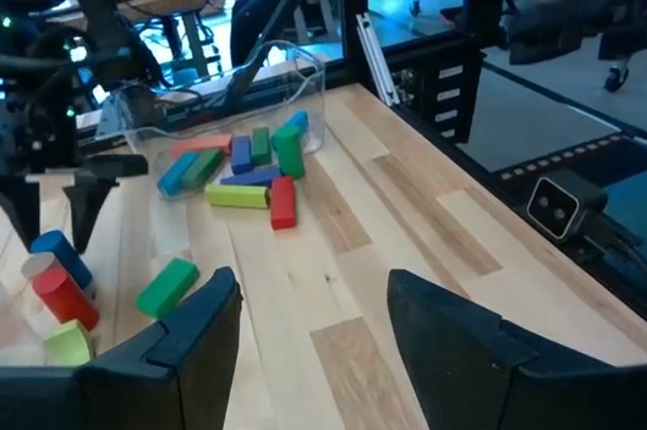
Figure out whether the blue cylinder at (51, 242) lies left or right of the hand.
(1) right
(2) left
2
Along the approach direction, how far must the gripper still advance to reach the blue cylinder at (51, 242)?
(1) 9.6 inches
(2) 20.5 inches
1
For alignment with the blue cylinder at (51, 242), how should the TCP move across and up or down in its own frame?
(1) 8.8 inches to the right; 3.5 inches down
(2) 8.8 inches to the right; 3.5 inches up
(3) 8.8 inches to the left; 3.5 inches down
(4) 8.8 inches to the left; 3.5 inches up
3
